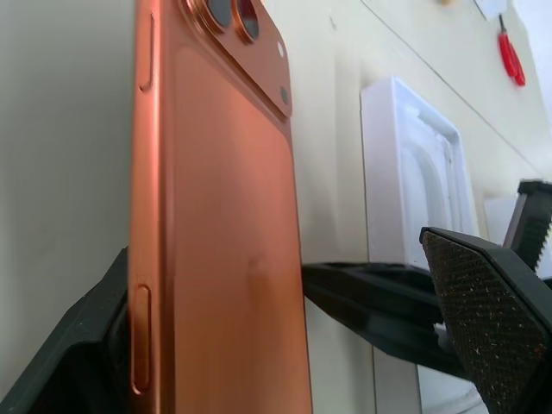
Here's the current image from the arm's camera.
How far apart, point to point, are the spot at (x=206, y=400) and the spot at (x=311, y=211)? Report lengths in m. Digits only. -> 0.103
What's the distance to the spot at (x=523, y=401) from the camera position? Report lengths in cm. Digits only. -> 6.1
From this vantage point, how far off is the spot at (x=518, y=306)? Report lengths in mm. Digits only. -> 61
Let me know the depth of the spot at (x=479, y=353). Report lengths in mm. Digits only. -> 73
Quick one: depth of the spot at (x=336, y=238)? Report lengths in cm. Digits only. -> 16.9
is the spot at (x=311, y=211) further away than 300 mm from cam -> no
